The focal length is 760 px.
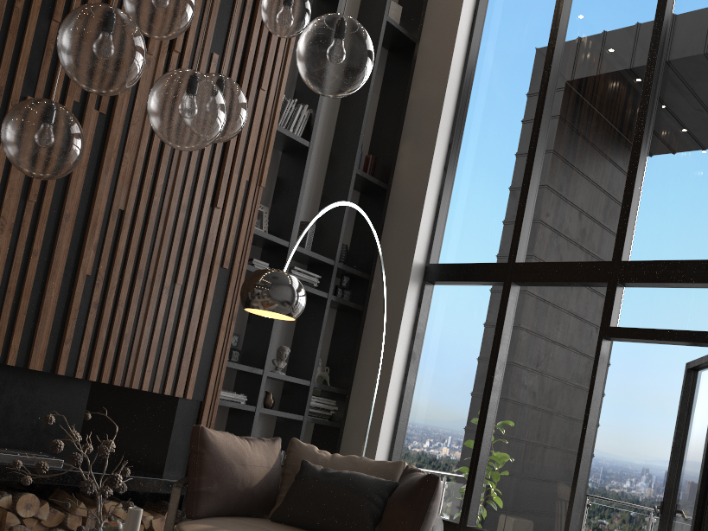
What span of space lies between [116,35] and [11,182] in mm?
2582

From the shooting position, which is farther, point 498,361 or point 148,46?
point 498,361

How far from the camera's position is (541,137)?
6.15m

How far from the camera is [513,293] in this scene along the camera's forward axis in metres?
5.90

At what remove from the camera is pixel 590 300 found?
216 inches

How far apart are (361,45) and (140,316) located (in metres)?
3.10

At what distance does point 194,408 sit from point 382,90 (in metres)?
3.56

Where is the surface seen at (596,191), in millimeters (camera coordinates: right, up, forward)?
(1791, 532, 5734)

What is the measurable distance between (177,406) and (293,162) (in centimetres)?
224

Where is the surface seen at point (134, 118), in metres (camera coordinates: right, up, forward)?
(-1.38, 0.91, 4.94)

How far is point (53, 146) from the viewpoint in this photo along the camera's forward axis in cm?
230

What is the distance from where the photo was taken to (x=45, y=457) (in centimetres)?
458

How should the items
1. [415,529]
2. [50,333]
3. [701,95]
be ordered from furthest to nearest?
1. [701,95]
2. [50,333]
3. [415,529]

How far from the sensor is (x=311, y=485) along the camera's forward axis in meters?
4.19

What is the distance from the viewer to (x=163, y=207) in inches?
199

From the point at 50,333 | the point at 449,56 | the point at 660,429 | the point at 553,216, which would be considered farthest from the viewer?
the point at 660,429

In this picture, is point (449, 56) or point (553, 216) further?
point (449, 56)

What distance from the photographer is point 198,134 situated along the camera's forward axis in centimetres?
234

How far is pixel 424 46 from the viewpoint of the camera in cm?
708

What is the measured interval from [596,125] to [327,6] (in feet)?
7.79

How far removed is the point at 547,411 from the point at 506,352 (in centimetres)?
60

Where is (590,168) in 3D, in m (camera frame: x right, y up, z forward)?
(1.76, 0.71, 5.84)

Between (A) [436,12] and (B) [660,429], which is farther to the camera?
(B) [660,429]
